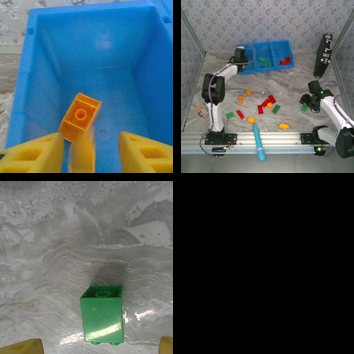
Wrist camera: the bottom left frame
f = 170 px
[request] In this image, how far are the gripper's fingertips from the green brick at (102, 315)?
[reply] It's 35 mm.
